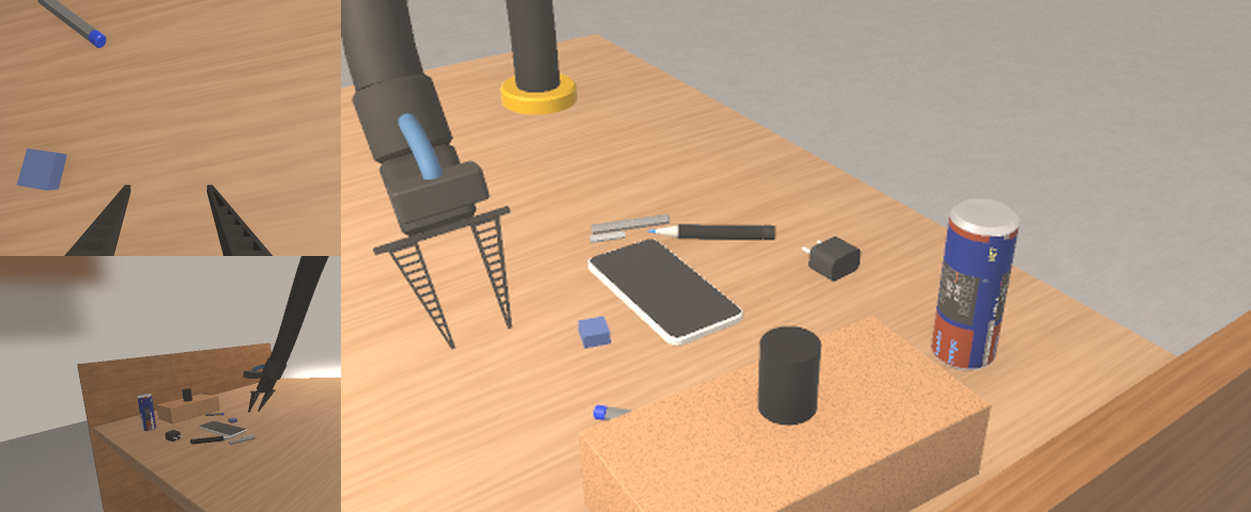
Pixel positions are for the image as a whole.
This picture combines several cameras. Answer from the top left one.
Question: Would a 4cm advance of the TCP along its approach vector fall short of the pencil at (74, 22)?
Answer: yes

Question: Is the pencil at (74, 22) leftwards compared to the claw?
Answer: yes

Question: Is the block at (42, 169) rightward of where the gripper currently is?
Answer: no

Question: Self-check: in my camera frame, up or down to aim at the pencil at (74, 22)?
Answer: up

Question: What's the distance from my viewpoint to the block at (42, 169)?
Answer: around 14cm

